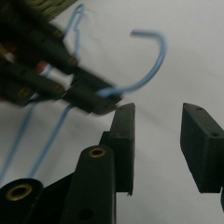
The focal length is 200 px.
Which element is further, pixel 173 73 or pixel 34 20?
pixel 173 73

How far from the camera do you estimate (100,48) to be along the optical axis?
11.37 inches

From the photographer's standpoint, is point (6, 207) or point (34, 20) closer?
point (6, 207)

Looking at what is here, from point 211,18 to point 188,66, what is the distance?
90mm

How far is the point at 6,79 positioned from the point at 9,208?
0.374 feet

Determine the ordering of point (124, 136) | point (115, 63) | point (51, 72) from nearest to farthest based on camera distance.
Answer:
point (124, 136)
point (115, 63)
point (51, 72)

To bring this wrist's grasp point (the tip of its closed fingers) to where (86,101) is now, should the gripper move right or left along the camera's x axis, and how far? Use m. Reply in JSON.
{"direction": "left", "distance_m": 0.043}

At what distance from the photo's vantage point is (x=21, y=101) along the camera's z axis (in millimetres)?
148

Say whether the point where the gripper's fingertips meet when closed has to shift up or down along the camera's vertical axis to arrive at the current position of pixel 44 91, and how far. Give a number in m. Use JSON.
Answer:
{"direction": "up", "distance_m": 0.024}

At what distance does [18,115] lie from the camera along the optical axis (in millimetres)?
272

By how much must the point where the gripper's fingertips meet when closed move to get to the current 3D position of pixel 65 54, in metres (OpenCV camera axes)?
(-0.059, -0.053, 0.053)

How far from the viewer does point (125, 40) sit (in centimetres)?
28.4

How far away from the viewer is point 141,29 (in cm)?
28.6

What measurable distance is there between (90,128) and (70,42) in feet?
0.48

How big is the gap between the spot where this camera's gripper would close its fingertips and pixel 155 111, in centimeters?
11.6

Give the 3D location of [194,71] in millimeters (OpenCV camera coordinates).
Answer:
(99, -49, 232)

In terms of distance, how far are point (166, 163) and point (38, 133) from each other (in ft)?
0.50

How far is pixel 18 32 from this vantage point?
155 mm

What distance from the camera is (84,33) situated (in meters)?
0.31

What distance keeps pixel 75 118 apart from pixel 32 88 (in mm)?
99

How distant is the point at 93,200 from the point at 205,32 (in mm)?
272

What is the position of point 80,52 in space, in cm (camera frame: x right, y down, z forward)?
(-4.3, -8.4, 29.5)

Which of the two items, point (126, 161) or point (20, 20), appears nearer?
point (126, 161)

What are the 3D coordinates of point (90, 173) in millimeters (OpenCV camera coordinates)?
(-6, 18, 62)

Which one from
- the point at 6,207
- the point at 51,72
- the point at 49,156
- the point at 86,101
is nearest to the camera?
the point at 6,207

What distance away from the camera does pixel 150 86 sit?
0.783ft

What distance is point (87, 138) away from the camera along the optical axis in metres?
0.23
